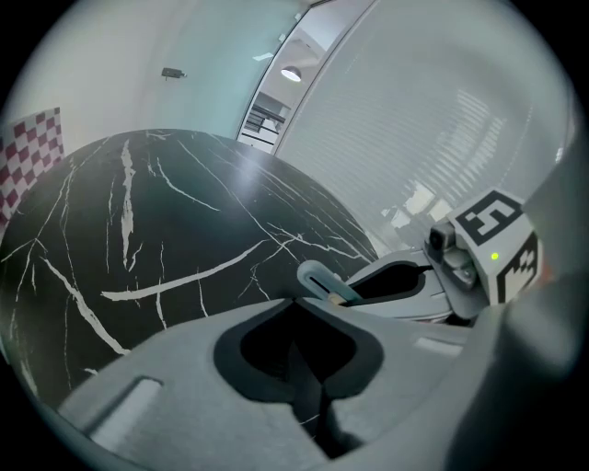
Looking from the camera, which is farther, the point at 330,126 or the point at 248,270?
the point at 330,126

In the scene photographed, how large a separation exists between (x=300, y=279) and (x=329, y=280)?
27mm

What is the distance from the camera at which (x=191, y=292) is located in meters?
0.10

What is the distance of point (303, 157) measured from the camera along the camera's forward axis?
679mm

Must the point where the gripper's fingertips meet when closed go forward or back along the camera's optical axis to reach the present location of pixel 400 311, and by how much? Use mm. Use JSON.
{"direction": "back", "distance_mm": 23}

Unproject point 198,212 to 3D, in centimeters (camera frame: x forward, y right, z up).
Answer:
(16.0, -12.5, 2.7)

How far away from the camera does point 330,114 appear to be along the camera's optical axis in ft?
1.75

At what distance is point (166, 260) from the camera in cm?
10.1

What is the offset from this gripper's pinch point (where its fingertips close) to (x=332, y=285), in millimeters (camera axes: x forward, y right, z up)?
(15, 29, 3)

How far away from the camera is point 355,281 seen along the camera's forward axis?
0.14m

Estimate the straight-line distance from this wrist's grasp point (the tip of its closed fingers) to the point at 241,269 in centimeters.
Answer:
6.9

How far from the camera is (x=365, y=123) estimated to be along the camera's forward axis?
440 millimetres

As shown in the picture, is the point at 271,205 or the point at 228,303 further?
the point at 271,205

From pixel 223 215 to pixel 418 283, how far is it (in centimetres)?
23.7

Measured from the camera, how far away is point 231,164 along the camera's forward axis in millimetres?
312

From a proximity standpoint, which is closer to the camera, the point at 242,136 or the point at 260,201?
the point at 260,201

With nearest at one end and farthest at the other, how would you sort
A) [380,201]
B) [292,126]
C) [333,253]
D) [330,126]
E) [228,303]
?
[228,303] < [333,253] < [380,201] < [330,126] < [292,126]

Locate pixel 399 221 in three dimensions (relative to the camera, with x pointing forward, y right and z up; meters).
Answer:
(0.421, 0.375, 0.041)

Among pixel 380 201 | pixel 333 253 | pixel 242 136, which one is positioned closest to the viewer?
pixel 333 253

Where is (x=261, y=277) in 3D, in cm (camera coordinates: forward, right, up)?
(14.3, -3.4, -4.8)

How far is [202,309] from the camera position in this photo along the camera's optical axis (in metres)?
0.09

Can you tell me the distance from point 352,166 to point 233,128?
154.6 centimetres

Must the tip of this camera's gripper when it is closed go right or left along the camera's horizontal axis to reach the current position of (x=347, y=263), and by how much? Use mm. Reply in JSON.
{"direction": "right", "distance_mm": 90}

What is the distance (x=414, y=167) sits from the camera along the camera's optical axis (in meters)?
0.36

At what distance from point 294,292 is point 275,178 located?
1.038 ft

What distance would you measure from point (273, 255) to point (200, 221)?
0.10 metres

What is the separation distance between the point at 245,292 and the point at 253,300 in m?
0.01
